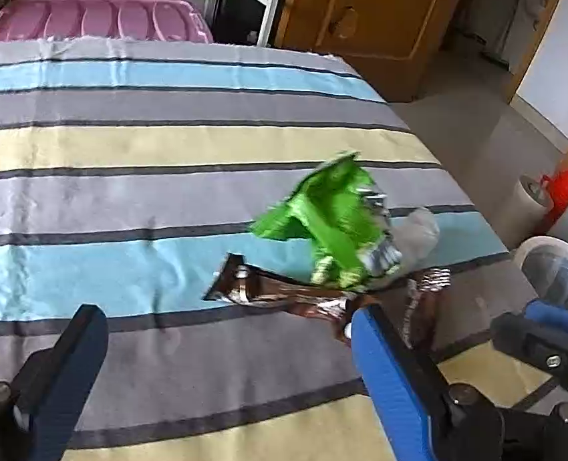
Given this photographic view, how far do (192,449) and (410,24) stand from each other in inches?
62.41

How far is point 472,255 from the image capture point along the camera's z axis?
0.27m

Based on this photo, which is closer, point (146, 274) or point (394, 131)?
point (146, 274)

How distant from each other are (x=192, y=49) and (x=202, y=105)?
0.348 feet

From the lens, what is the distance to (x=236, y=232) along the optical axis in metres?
0.23

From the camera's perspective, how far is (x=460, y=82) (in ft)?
7.42

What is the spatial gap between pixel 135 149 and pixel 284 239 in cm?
11.5

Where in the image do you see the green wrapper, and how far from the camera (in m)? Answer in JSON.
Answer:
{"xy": [334, 226], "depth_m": 0.186}

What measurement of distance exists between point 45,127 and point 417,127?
1558mm

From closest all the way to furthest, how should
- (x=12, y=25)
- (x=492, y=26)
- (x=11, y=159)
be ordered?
(x=11, y=159)
(x=12, y=25)
(x=492, y=26)

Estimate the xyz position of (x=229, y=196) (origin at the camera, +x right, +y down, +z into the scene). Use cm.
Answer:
(-3.2, -2.0, 24.4)

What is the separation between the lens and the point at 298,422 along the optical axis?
16.2 centimetres

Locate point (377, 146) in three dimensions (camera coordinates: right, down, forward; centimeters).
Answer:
(7.9, -6.8, 33.3)

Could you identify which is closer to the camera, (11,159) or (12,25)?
(11,159)

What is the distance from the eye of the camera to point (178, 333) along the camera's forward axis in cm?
17.4

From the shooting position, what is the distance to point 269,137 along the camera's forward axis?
0.30 meters

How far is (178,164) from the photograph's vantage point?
0.820 feet

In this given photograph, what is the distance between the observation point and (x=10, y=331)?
145mm
